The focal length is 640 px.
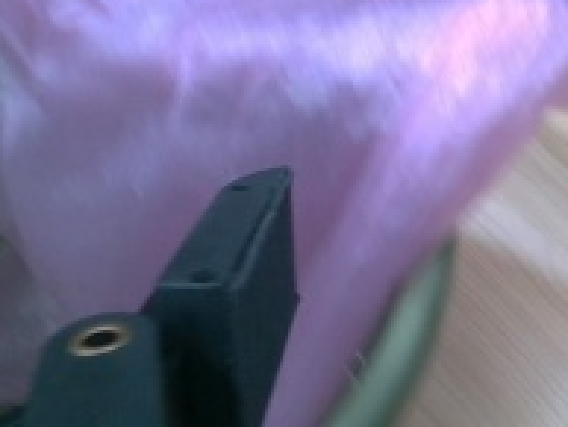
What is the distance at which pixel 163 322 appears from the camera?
0.244 ft

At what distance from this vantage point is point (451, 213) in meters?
0.147

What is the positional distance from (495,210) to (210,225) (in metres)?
0.324

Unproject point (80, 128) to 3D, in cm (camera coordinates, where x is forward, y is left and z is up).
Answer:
(19.8, 5.8, 2.5)

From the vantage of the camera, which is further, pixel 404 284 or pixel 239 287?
pixel 404 284

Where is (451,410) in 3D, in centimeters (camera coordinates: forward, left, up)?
(31.2, -8.3, -9.7)

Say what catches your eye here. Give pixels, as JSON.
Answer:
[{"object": "bag", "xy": [289, 80]}]

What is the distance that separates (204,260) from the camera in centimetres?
7.8

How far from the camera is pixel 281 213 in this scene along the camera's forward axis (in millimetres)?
95

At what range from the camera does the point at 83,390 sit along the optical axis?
2.48 inches

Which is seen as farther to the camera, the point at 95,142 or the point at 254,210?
the point at 95,142

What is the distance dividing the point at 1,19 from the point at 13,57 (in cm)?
1.2

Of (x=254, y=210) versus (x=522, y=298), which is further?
(x=522, y=298)

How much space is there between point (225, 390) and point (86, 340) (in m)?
0.016

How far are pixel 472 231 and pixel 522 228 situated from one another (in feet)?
0.100

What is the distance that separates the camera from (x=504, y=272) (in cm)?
35.3

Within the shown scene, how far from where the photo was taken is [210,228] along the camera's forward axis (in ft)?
0.286

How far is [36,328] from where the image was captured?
25.6 cm
